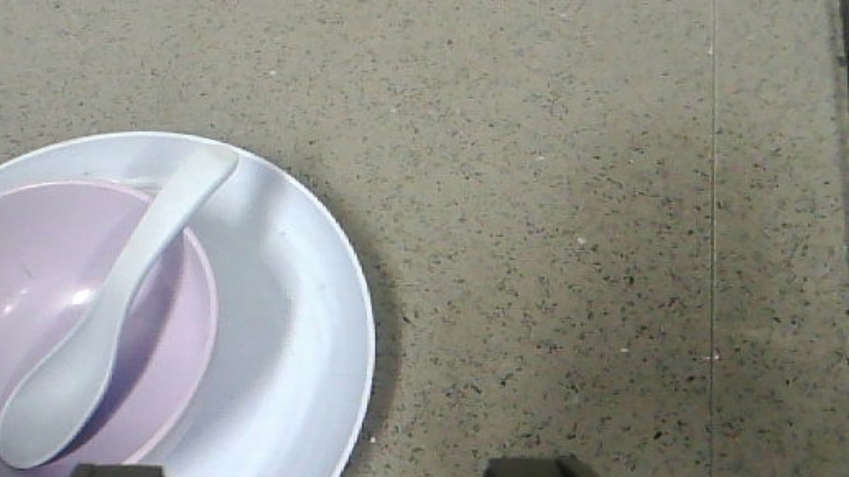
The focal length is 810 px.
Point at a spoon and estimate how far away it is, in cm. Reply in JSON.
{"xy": [56, 395], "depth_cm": 32.8}
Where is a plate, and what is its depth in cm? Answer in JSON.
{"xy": [277, 412], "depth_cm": 33.0}
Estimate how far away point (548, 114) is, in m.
0.407
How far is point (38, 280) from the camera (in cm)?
35.5
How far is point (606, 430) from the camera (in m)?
0.322
